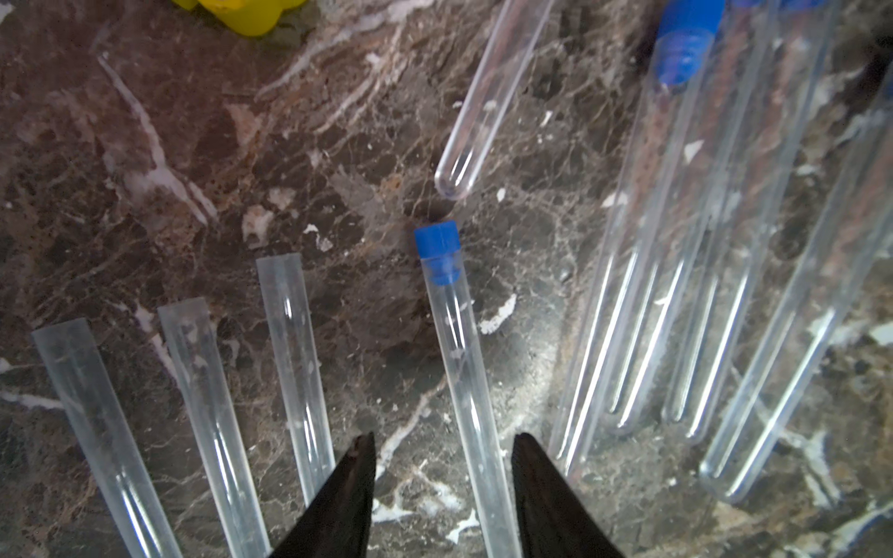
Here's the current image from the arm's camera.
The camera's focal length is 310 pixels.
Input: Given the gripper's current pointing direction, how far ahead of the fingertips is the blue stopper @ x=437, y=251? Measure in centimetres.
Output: 3.6 cm.
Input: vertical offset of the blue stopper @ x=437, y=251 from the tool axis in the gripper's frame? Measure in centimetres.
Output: 4.5 cm up.
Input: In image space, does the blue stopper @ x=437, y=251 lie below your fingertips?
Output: No.
